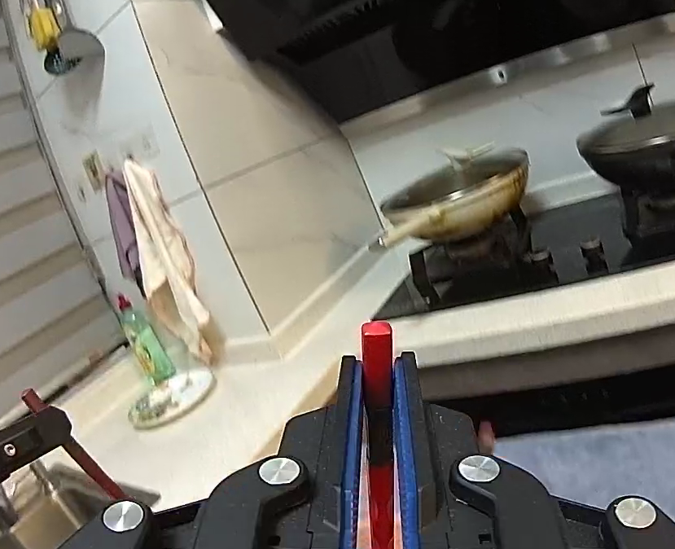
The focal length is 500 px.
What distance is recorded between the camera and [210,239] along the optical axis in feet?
3.09

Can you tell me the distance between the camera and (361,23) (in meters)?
1.00

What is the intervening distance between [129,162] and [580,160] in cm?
102.4

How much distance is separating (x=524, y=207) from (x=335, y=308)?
528 millimetres

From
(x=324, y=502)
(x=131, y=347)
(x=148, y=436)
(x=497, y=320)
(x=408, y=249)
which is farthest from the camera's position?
(x=408, y=249)

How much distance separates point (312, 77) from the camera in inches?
45.68

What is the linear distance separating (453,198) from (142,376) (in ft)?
2.81

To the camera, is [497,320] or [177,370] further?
[177,370]

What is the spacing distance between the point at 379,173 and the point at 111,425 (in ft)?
3.10

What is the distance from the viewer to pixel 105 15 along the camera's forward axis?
842mm

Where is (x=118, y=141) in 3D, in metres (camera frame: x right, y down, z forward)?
(-0.461, -0.269, 0.957)

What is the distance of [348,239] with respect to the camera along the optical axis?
4.195 feet

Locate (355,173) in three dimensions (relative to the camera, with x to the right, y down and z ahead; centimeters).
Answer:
(4.8, -27.8, 137.1)

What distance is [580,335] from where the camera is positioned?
67.0 centimetres

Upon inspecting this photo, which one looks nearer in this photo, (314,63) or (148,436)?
(148,436)

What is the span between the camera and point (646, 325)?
24.22 inches

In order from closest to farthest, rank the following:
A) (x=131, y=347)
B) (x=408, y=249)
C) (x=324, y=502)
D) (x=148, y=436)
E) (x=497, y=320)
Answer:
(x=324, y=502) → (x=497, y=320) → (x=148, y=436) → (x=131, y=347) → (x=408, y=249)

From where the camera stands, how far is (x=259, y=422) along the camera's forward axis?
77.3 centimetres

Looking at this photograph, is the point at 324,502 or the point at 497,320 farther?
the point at 497,320

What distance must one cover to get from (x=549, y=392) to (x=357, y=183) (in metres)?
0.81

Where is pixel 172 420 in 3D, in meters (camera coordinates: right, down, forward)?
(-0.318, 0.280, 0.903)

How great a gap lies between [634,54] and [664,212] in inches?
16.49

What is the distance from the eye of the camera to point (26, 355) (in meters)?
0.98
